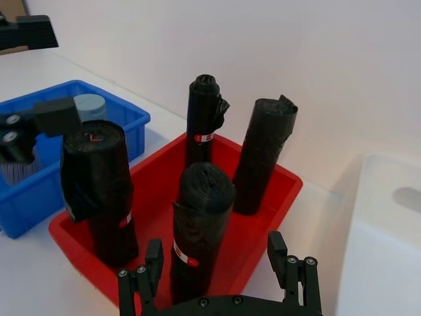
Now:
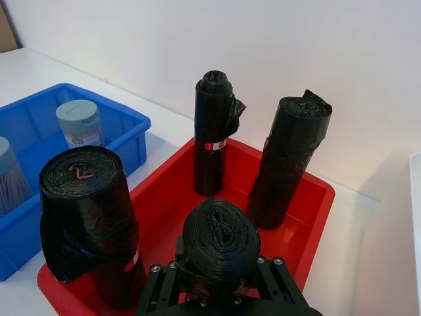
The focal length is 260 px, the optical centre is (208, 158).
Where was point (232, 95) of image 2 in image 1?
[219, 95]
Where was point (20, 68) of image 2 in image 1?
[36, 65]
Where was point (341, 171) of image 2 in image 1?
[316, 171]
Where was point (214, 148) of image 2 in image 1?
[202, 140]
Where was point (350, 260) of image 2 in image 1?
[315, 245]
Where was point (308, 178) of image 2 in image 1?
[281, 170]
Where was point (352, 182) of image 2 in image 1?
[325, 181]
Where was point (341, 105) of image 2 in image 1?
[315, 112]
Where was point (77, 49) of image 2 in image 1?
[89, 51]
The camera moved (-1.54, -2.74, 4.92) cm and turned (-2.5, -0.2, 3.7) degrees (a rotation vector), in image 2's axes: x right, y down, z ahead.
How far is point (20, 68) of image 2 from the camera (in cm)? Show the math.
Match in image 1: (36, 65)
Lens distortion: small
Without the rotation = (36, 65) rotated by (2.5, 0.2, -3.7) degrees = (29, 64)
Disparity in x = 29 - 20 = 9 px, too small to triangulate
Estimated depth ≈ 56.9 cm
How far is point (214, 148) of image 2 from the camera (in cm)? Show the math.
Match in image 1: (202, 140)
Lens distortion: small
Without the rotation = (202, 140) rotated by (2.5, 0.2, -3.7) degrees = (201, 129)
Disparity in y = 129 - 148 = -19 px
Pixels from centre = 129 - 158 = -29 px
Depth = (focal length · move down - pixels from centre · move ahead) / disparity = (260 · (-2.74) - (-29) · 4.92) / (-19) = (-712.4 - (-142.68)) / (-19) = -569.72 / (-19) = 30.0 cm
